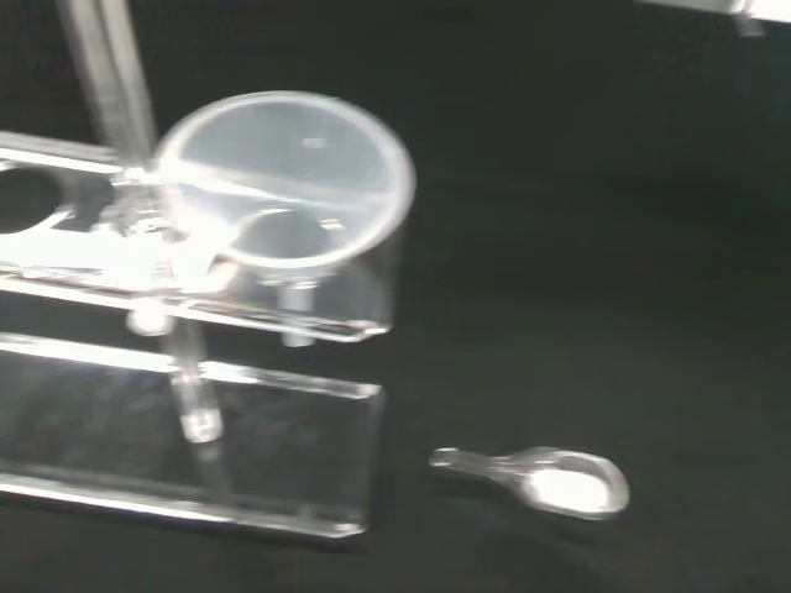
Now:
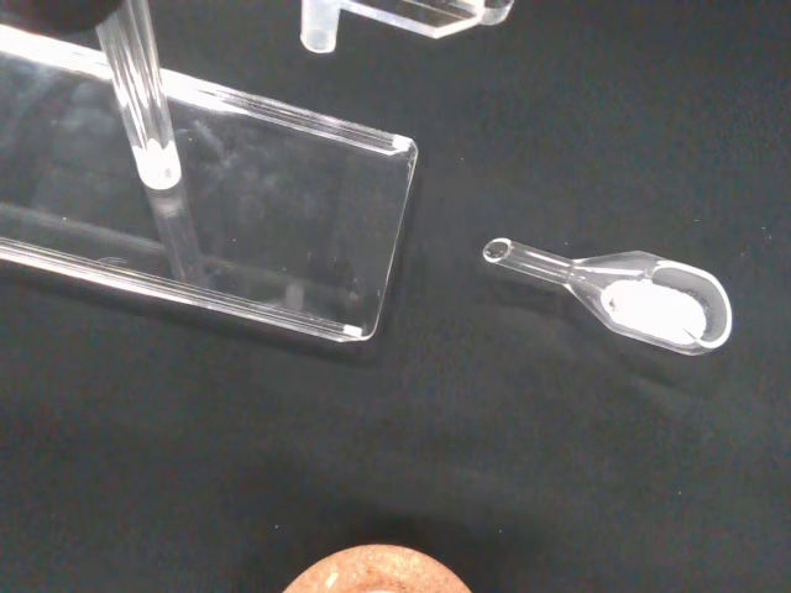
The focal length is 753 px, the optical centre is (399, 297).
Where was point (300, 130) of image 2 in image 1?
[298, 389]
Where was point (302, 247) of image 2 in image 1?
[305, 471]
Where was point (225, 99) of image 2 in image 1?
[246, 374]
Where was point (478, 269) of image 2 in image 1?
[432, 472]
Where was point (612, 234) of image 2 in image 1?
[529, 436]
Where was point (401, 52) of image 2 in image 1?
hidden
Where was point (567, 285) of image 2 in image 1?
[496, 478]
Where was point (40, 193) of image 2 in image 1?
[121, 456]
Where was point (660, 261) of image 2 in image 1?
[562, 452]
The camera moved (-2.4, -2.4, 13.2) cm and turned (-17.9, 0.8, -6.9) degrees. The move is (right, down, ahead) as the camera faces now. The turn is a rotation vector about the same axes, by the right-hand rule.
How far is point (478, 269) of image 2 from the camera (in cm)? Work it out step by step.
In image 1: (432, 472)
Lens distortion: small
Corrected for the turn = (432, 472) rotated by (17.9, -0.8, 6.9) degrees = (414, 236)
Disparity in x = 414 - 478 = -64 px
Pixels from centre = 414 - 399 = 15 px
Depth = (focal length · move right - pixels from centre · move ahead) / disparity = (753 · (-2.4) - 15 · 13.2) / (-64) = (-1807.2 - 198) / (-64) = -2005.2 / (-64) = 31.3 cm
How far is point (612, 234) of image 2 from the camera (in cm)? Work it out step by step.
In image 1: (529, 436)
Lens distortion: small
Corrected for the turn = (529, 436) rotated by (17.9, -0.8, 6.9) degrees = (513, 213)
Disparity in x = 513 - 612 = -99 px
Pixels from centre = 513 - 399 = 114 px
Depth = (focal length · move right - pixels from centre · move ahead) / disparity = (753 · (-2.4) - 114 · 13.2) / (-99) = (-1807.2 - 1504.8) / (-99) = -3312 / (-99) = 33.5 cm
